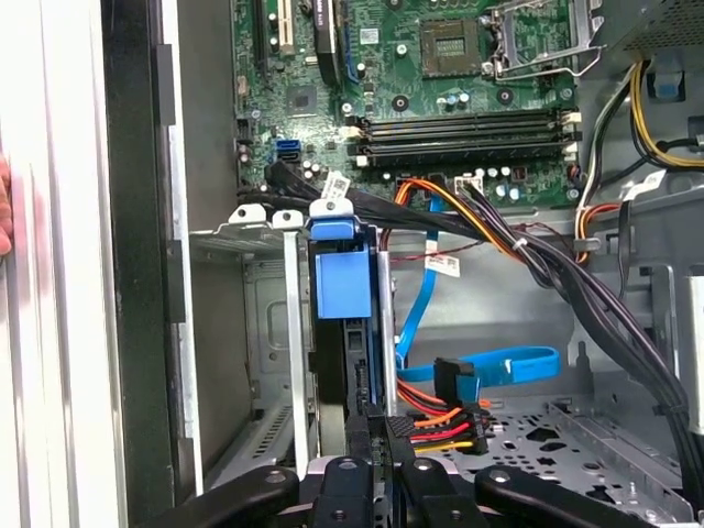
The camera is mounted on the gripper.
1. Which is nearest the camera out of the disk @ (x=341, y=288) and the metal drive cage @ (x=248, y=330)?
The disk
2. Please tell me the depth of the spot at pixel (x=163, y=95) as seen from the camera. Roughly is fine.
167 mm
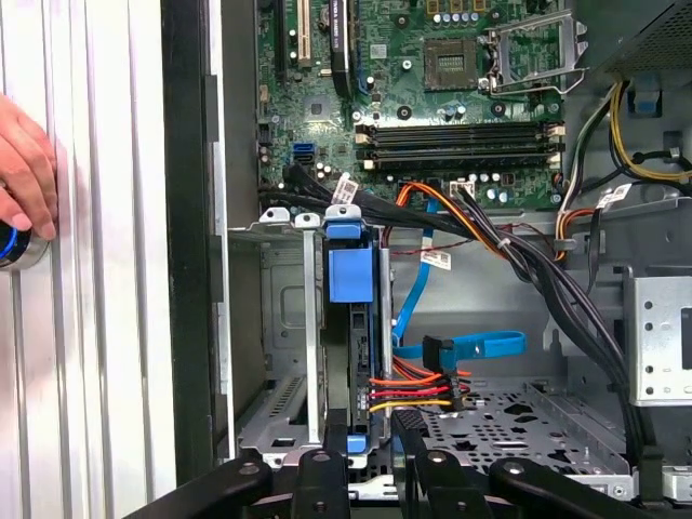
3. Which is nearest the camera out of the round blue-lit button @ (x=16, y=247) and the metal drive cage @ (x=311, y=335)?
The metal drive cage
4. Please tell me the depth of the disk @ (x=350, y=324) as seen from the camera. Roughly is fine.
217 mm
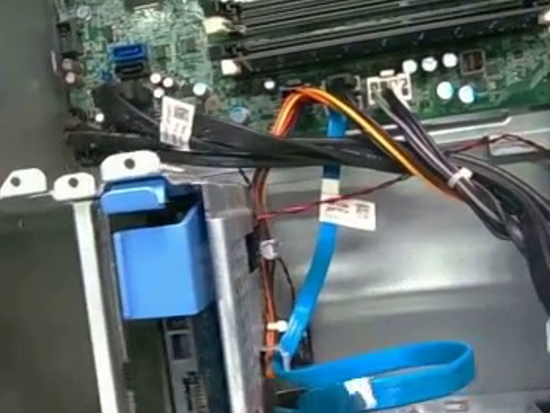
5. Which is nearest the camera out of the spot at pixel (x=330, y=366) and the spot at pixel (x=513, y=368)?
The spot at pixel (x=330, y=366)
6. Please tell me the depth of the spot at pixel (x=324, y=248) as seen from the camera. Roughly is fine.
261 mm
